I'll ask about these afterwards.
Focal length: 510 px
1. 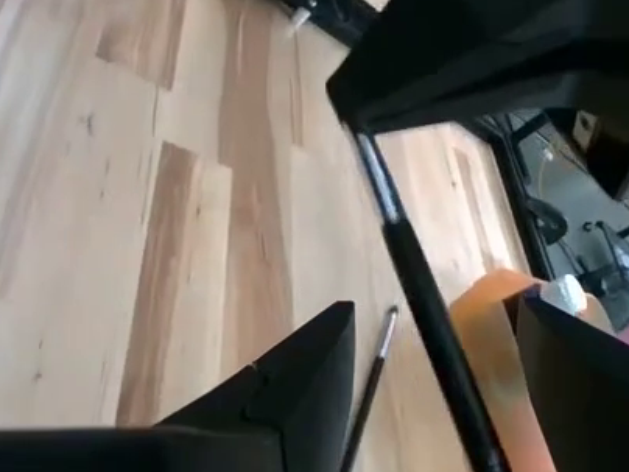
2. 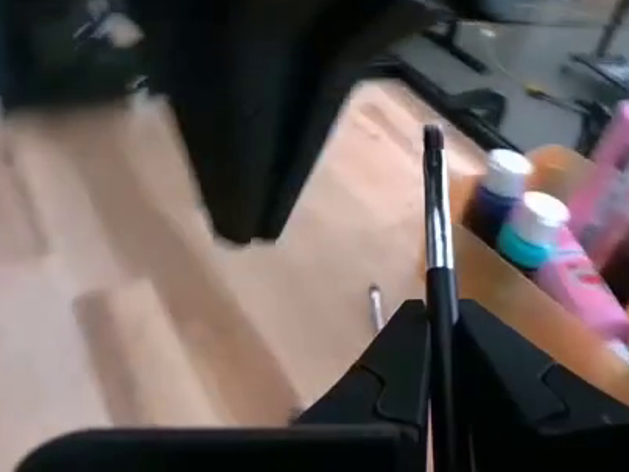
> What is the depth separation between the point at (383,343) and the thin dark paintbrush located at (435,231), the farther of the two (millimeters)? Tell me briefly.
27 millimetres.
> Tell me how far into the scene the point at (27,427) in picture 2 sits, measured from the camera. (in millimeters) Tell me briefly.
About 260 millimetres from the camera.
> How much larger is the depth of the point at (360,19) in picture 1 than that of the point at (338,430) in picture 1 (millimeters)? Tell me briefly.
Roughly 434 millimetres.
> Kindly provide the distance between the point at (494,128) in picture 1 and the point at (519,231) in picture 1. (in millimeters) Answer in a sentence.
My estimate is 147 millimetres.
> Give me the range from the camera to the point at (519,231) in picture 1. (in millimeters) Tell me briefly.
Maybe 560 millimetres.
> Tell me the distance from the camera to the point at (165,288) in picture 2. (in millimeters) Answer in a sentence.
I'd say 332 millimetres.
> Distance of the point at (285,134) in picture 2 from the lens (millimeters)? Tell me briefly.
132 millimetres.
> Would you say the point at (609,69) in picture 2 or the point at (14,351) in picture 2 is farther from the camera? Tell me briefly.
Looks like the point at (609,69) in picture 2.
